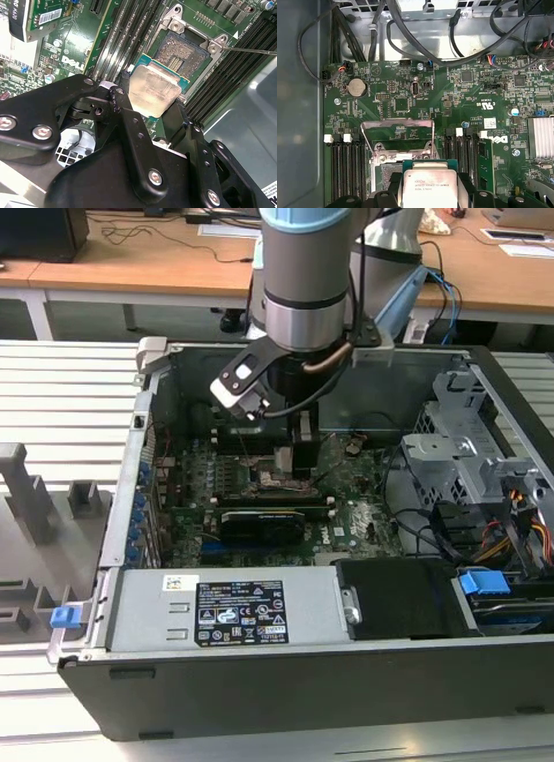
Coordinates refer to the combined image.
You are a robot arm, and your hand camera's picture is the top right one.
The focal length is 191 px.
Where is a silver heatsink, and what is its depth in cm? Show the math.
Pixel: (550, 137)
Endpoints: (550, 118), (550, 157)
Span in the image = 157 - 118 = 39 px
Real span ≈ 4.1 cm
Distance from the camera = focal length · real span / span in the image = 191 · 4.1 / 39 = 20.1 cm
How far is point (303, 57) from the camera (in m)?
0.177
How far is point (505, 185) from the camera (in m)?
0.203
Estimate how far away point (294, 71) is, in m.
0.170
